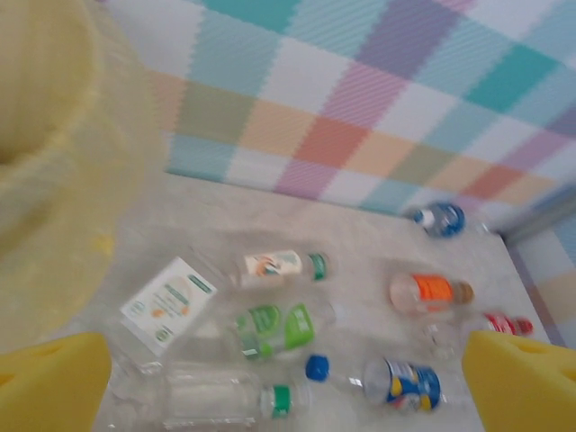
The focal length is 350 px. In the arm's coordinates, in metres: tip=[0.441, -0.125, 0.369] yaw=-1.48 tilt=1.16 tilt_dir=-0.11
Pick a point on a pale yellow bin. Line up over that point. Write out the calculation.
Pale yellow bin: pixel (54, 180)
Going straight down, the gripper lands: below the picture
Offset right in the picture ≈ -0.086 m
Offset up in the picture ≈ 0.081 m
Picture right, in the arm's axes = (cos(yaw), sin(yaw)) = (cos(-1.48), sin(-1.48)) = (0.091, -0.996)
Picture up, in the arm's axes = (-sin(yaw), cos(yaw)) = (0.996, 0.091)
Move = offset right × picture right + offset up × picture up = -0.086 × (0.091, -0.996) + 0.081 × (0.996, 0.091) = (0.073, 0.093) m
New position = tip + move = (0.441, -0.125) + (0.073, 0.093) = (0.514, -0.032) m
Distance to move = √(0.073² + 0.093²) = 0.118 m
Lined up before moving (within 0.02 m)? 0.118 ≥ 0.02, so no
